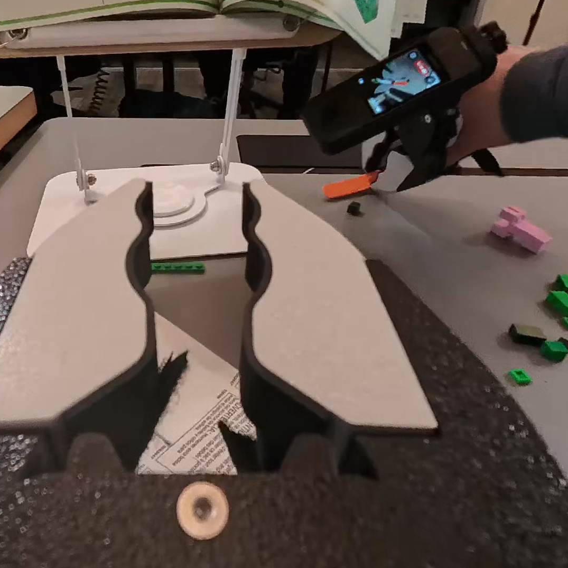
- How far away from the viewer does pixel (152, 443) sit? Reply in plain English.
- I'd say 21.6 cm.
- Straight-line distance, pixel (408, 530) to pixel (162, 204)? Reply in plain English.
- It's about 35.0 cm.
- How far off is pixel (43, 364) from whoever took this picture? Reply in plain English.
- About 6.7 cm.
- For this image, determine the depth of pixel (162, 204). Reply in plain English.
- 36.8 cm.
